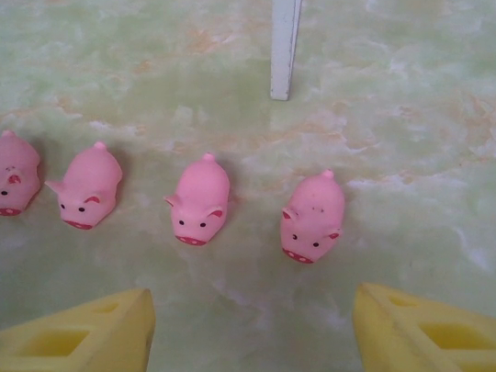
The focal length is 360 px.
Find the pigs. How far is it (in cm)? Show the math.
Pixel: (200, 199)
Edges: (176, 237), (223, 169)
Size in pixels = √((223 - 176)² + (237 - 169)²) = 83 px
True size ≈ 4.5 cm
Distance from the camera = focal length · true size / size in pixels = 360 · 4.5 / 83 = 19.5 cm
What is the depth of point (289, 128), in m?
0.240
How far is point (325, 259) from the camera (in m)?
0.200
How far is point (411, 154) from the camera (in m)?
0.228
